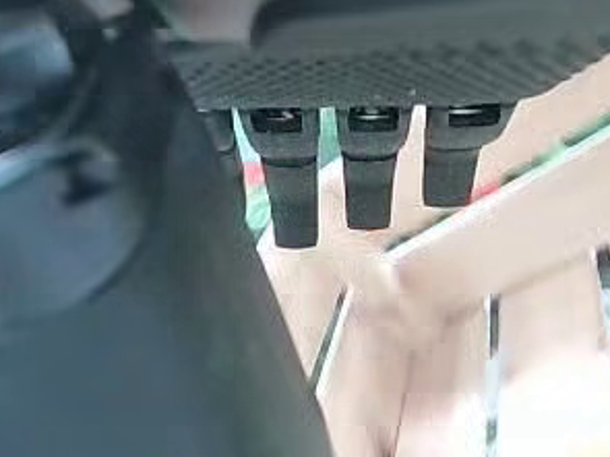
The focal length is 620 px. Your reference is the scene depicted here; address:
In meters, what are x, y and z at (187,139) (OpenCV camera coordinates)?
(-0.013, -0.009, 0.065)

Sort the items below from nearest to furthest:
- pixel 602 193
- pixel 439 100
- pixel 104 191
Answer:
pixel 104 191
pixel 439 100
pixel 602 193

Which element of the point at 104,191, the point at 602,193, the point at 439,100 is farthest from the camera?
the point at 602,193

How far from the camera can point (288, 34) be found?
65 mm

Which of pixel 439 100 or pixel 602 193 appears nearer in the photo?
pixel 439 100

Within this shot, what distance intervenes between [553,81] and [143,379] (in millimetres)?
59

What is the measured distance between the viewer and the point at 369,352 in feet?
1.23

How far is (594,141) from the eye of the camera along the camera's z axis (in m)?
0.32

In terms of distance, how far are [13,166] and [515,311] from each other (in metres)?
0.34

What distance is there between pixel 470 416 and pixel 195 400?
11.12 inches

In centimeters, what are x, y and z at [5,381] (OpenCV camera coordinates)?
(-3.0, 1.5, 6.0)

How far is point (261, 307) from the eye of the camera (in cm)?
7.5

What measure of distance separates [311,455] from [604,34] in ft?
0.19

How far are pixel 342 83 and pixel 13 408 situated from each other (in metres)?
0.05

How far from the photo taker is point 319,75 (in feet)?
0.25

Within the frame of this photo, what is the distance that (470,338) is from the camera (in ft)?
1.20

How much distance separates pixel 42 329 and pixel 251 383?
24 millimetres

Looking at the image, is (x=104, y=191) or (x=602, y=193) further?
(x=602, y=193)

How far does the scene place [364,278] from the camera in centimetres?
39.1

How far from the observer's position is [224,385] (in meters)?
0.07

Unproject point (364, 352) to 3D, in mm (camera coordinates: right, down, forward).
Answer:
(35, 77, 375)

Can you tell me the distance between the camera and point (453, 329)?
1.259ft
